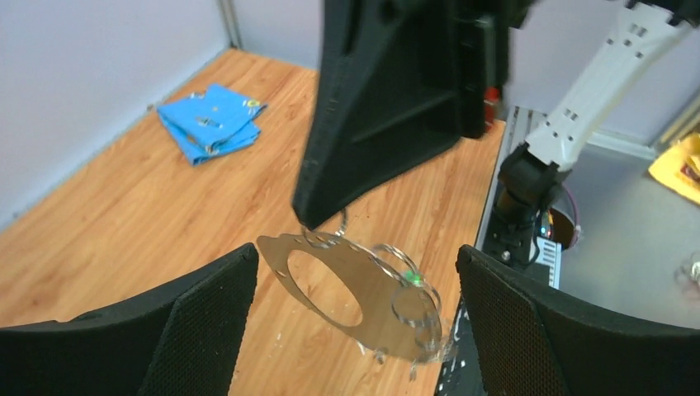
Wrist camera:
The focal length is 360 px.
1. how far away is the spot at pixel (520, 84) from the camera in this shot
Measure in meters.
About 0.751m.
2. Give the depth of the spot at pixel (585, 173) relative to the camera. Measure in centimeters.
About 67.3cm.
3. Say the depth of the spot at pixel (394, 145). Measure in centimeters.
About 15.1cm.
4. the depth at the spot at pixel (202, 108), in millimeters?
About 735mm.
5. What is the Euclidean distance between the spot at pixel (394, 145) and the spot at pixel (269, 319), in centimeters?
About 41.1cm.
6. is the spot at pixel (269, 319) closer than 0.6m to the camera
Yes.
